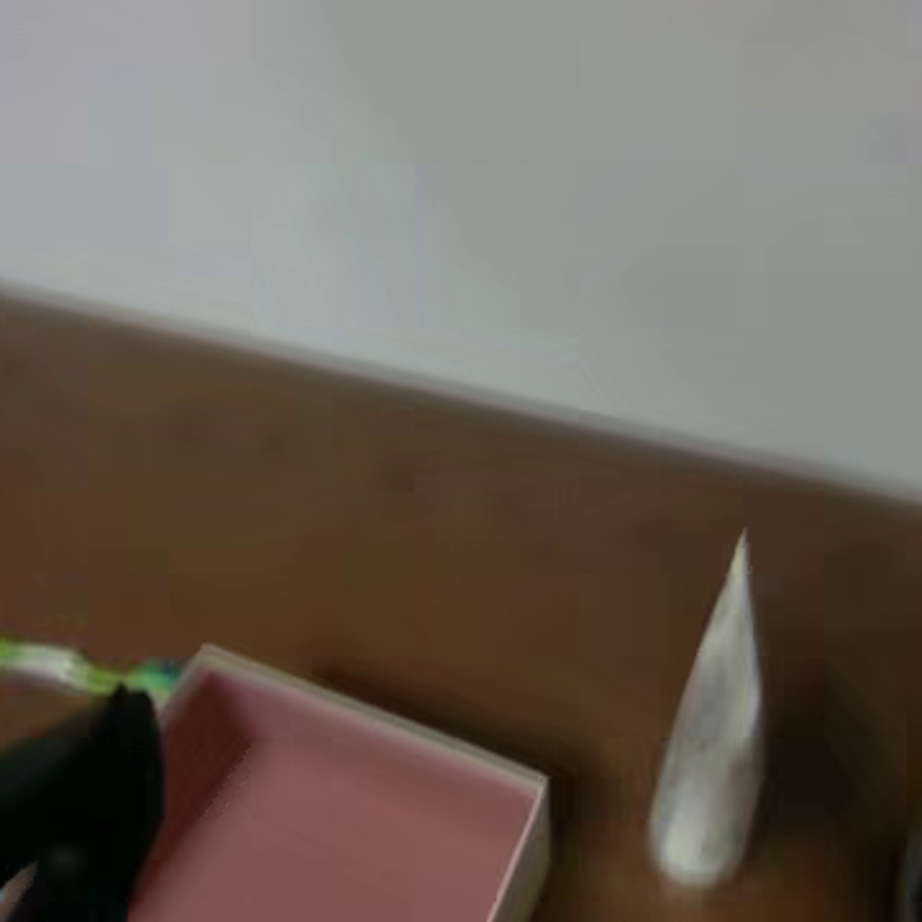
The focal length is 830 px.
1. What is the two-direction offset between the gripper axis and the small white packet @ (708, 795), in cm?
right 5.7 cm / down 20.6 cm
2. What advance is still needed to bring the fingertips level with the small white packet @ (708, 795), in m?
0.190 m
